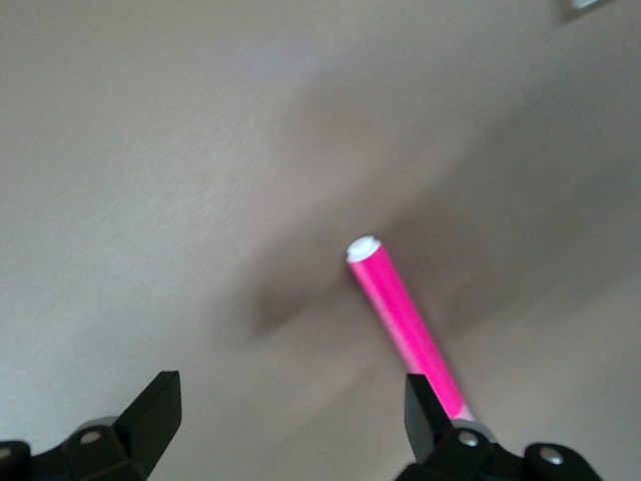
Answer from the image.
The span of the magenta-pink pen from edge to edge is 0.7 inches.
